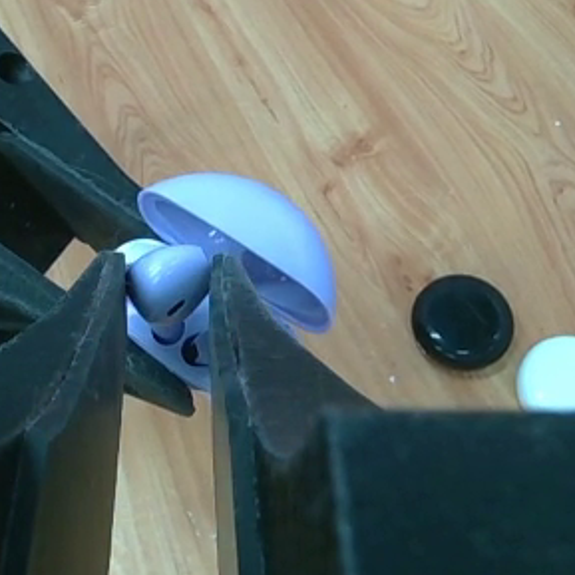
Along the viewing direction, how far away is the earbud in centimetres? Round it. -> Depth: 14cm.
